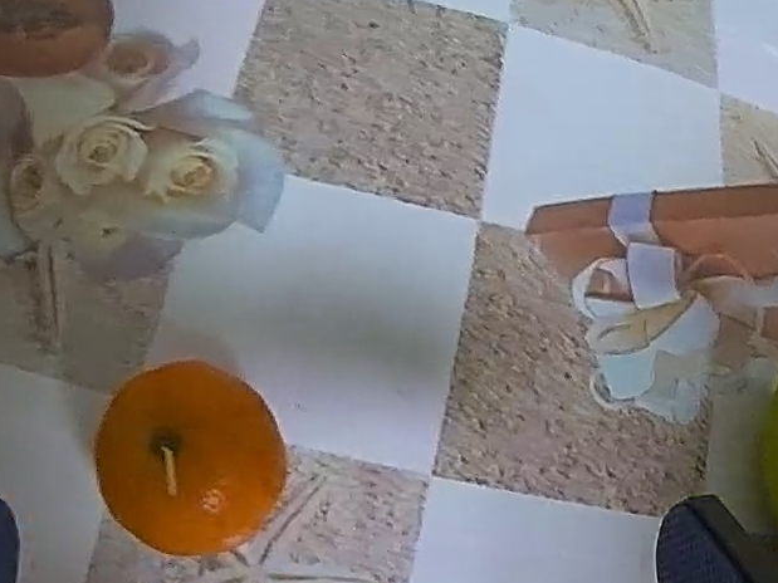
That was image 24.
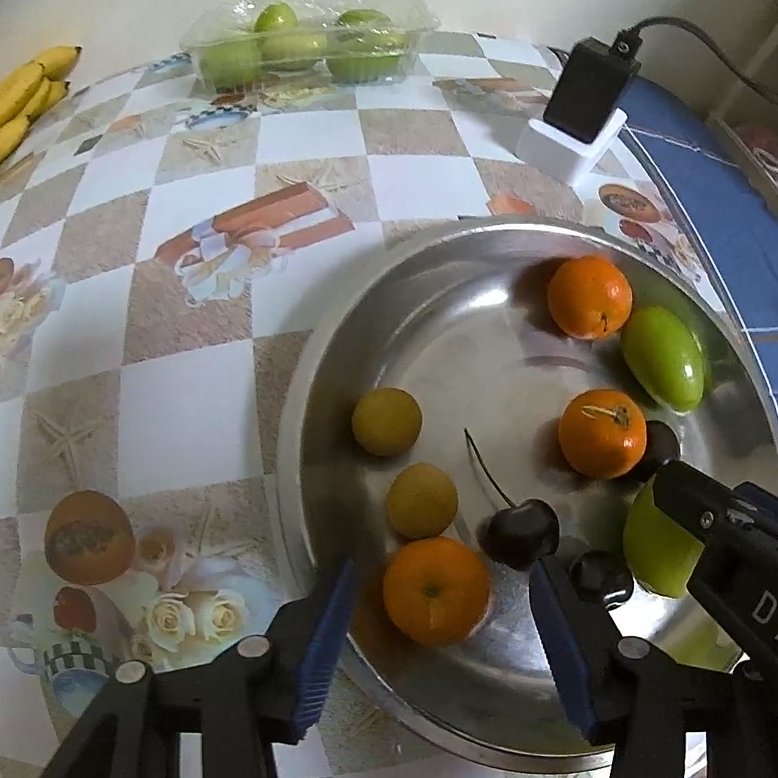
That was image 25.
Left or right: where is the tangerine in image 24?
Left.

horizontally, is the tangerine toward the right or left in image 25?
Right.

